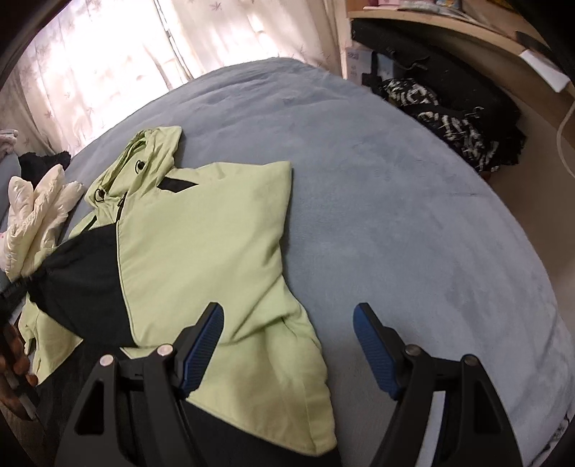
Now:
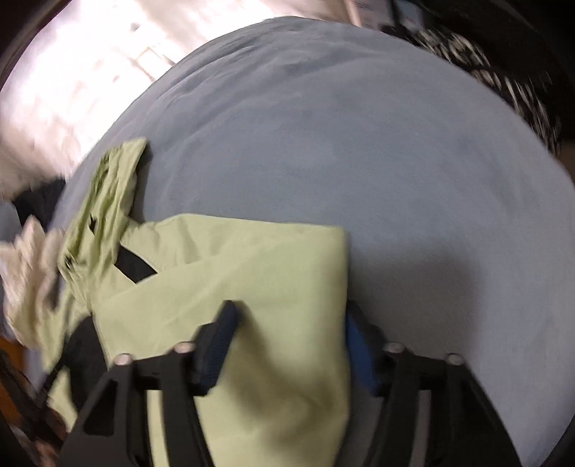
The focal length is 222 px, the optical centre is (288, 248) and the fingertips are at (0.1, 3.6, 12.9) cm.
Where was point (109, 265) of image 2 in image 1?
[153, 187]
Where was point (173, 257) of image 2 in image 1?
[209, 178]
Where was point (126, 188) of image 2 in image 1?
[174, 147]
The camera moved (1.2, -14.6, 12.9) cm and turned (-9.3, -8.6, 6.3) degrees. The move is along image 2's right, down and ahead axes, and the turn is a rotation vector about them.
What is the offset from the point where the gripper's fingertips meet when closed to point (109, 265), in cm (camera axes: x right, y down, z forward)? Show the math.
Match in image 1: (153, 187)
Lens distortion: too large to triangulate
Depth ≈ 18.8 cm
Right of the camera ≈ -20.1 cm
Down from the camera ≈ 2.0 cm
Offset = (right, down, depth) − fingertips = (-20.1, 2.0, 18.8) − (0.1, 3.6, 12.9) = (-20.2, -1.6, 5.9) cm
If I closed now, would that point be between the fingertips? no
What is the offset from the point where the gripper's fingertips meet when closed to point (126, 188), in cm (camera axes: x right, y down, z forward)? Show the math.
Match in image 1: (174, 147)
Lens distortion: too large to triangulate
Depth ≈ 20.7 cm
Right of the camera ≈ -19.6 cm
Down from the camera ≈ -7.2 cm
Offset = (right, down, depth) − fingertips = (-19.6, -7.2, 20.7) − (0.1, 3.6, 12.9) = (-19.7, -10.8, 7.8) cm
If I closed now, would that point be between the fingertips? no
